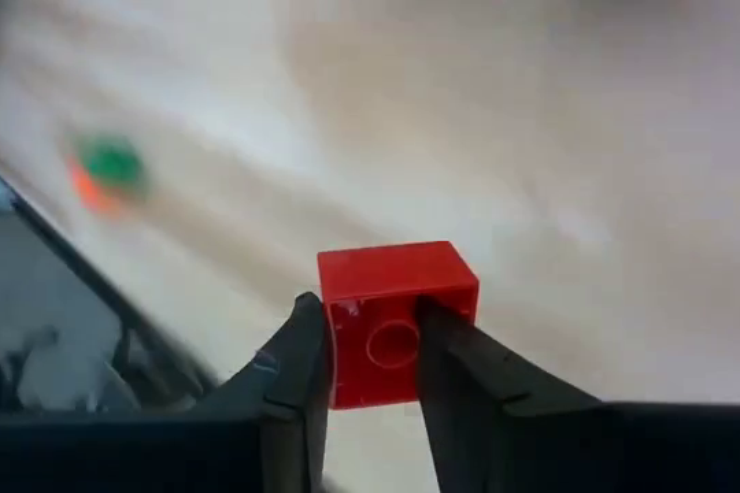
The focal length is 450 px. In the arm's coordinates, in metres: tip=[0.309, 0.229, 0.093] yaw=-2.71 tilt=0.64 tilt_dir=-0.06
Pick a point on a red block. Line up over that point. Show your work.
Red block: at (376, 278)
Going straight down, the gripper lands at: (378, 318)
Error right in the image: about 0.005 m
Error up in the image: about 0.012 m
Image right, in the arm's axes = (cos(yaw), sin(yaw)) = (cos(-2.71), sin(-2.71)) = (-0.908, -0.418)
Image up, in the arm's axes = (-sin(yaw), cos(yaw)) = (0.418, -0.908)
Move = error right * image right + error up * image up = 0.005 * (-0.908, -0.418) + 0.012 * (0.418, -0.908) = (0.000, -0.013) m
Target = tip + move = (0.309, 0.229) + (0.000, -0.013) = (0.309, 0.216) m
Length of the move = sqrt(0.000^2 + (-0.013)^2) = 0.013 m
Lined up already (within 0.02 m)? 0.013 < 0.02, so yes
